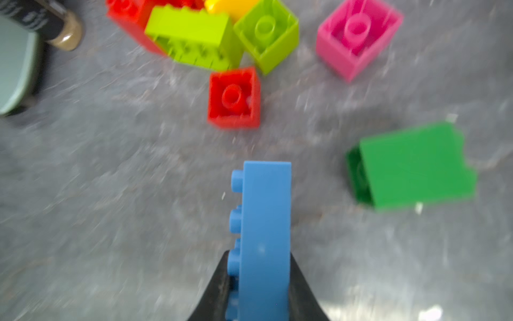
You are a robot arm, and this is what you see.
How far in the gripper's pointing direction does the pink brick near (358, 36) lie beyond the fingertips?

6.7 cm

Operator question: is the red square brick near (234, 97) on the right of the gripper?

no

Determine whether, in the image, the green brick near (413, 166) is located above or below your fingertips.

above

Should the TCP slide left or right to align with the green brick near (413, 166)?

right

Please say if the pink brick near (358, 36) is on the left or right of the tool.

right

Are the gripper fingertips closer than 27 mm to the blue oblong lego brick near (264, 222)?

no

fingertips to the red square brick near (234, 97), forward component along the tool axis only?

6.5 cm

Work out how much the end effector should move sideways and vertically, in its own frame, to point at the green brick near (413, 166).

right by 7.4 cm; up by 4.8 cm

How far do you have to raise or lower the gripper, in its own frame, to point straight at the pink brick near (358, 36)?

up by 10.2 cm

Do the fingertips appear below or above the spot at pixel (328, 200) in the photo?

below

